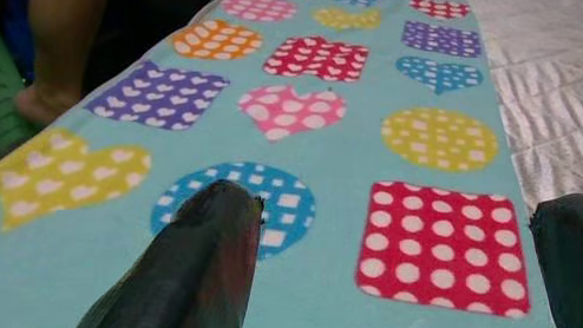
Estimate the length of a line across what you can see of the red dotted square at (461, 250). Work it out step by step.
Actual span ≈ 13.6 cm
Opposite edges: (363, 236), (523, 259)
Span in pixels = √((523 − 363)² + (259 − 236)²) = 162 px
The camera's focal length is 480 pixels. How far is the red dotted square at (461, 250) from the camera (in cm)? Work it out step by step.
Distance from the camera = focal length × actual span ÷ span in pixels = 480 × 13.6 ÷ 162 = 40.3 cm
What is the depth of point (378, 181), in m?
0.47
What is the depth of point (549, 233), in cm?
9.6
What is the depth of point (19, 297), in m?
0.32
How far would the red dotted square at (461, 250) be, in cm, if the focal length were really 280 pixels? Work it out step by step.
Distance from the camera = focal length × actual span ÷ span in pixels = 280 × 13.6 ÷ 162 = 23.5 cm
